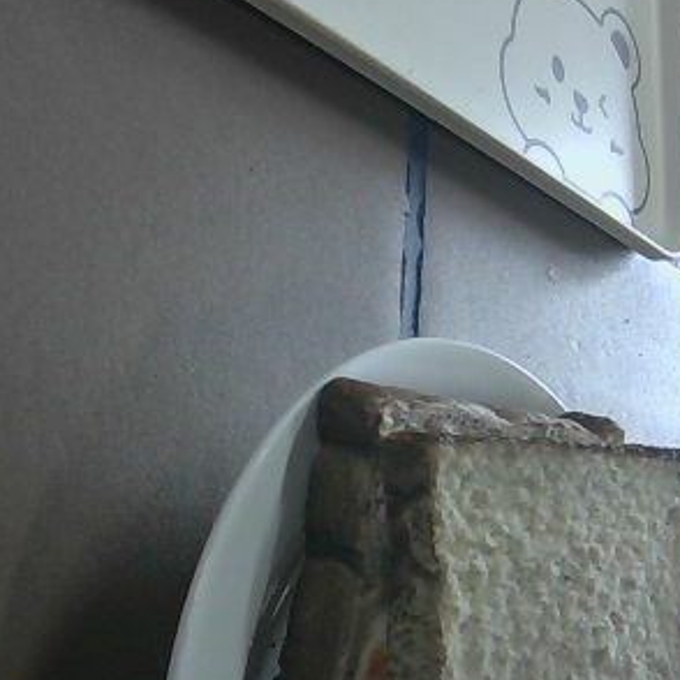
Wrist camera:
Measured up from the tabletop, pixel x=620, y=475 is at 0.070 meters.
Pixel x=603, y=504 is 0.069 meters above the tabletop.
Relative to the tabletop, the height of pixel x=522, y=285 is 0.000 meters.
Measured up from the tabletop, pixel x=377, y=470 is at 0.053 meters.
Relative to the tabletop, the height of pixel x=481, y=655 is 0.065 meters.
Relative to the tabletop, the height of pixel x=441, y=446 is 0.066 meters.
